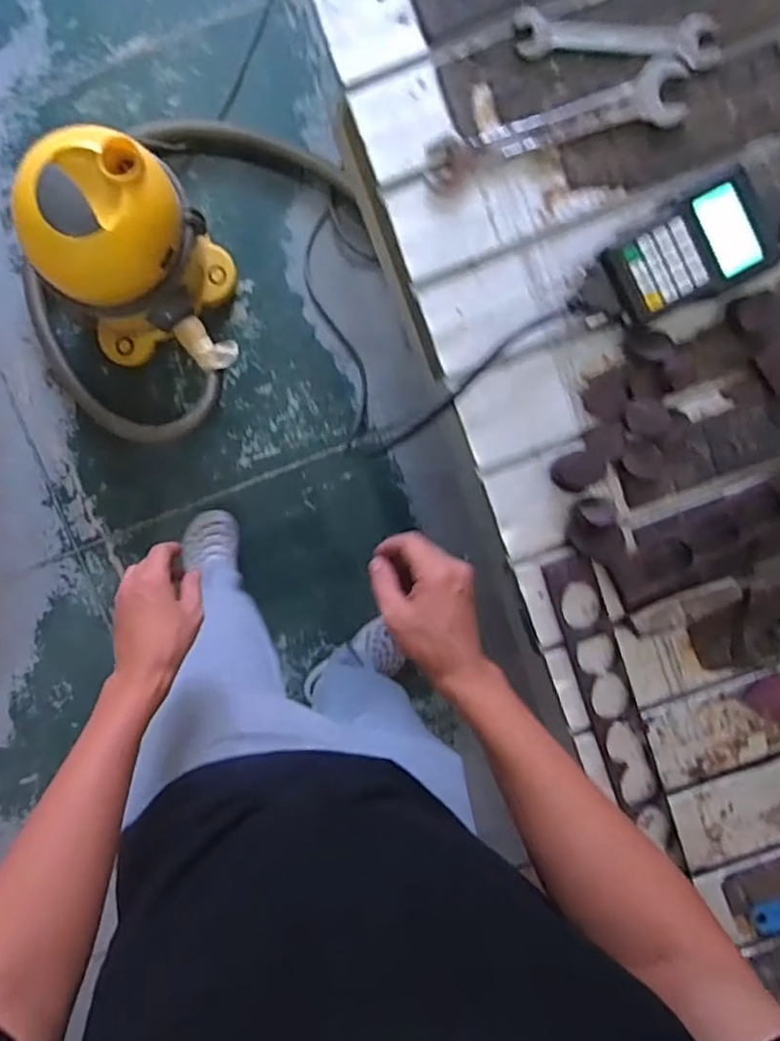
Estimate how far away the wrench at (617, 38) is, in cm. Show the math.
Edges: (512, 39), (717, 46)
Real size across the view ≈ 19.6 cm
Size in pixels = √((717 − 512)² + (46 − 39)²) = 205 px
Focal length ≈ 640 px
Distance = focal length × real size ÷ size in pixels = 640 × 19.6 ÷ 205 = 61.2 cm
